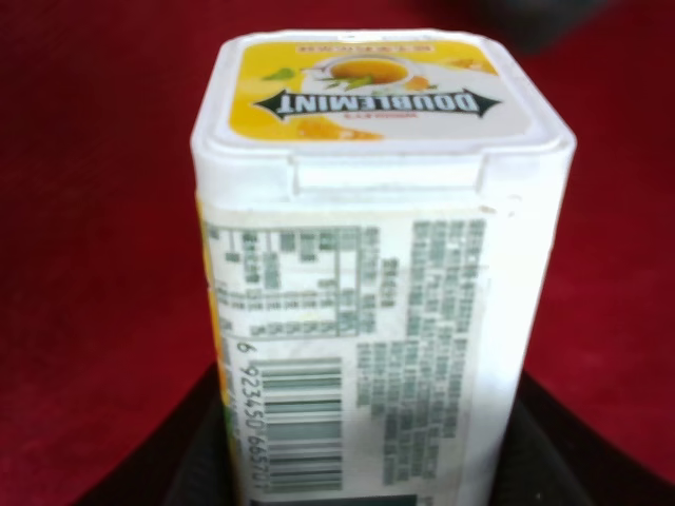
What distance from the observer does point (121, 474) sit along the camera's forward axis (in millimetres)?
79

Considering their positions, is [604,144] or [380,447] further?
[604,144]

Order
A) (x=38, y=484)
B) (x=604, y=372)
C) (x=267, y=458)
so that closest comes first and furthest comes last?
(x=267, y=458) < (x=604, y=372) < (x=38, y=484)

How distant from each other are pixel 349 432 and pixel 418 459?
1.1 cm

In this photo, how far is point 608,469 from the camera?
0.238ft

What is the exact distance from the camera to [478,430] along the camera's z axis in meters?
0.088

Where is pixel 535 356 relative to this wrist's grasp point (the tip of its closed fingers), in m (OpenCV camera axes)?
(0.062, 0.007, 0.097)

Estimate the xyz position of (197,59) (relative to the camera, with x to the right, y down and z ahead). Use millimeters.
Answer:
(-43, -58, 194)

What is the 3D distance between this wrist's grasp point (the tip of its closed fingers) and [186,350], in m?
0.116

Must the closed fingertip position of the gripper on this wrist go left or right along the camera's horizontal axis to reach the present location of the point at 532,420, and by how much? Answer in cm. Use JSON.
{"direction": "right", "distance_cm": 2.1}

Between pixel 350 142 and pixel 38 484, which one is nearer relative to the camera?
pixel 350 142

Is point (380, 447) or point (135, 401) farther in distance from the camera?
point (135, 401)

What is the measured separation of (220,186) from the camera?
65 millimetres

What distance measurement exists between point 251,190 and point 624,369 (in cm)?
19.0

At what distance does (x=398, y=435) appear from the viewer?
87mm

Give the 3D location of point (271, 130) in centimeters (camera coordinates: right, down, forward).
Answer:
(-0.7, -1.3, 6.8)

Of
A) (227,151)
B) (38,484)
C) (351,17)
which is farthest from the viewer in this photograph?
(38,484)

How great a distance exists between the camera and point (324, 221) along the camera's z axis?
0.221ft

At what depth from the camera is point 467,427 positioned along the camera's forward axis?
0.088m

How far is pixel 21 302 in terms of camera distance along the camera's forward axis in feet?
0.717

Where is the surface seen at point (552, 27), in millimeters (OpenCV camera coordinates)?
(57, -61, 176)

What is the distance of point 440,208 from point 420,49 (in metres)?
0.034

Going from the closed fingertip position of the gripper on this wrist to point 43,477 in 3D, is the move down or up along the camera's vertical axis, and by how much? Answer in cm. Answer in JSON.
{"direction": "down", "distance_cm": 5.4}

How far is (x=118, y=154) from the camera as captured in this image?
20.3 centimetres

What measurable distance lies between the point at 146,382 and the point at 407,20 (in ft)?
0.483
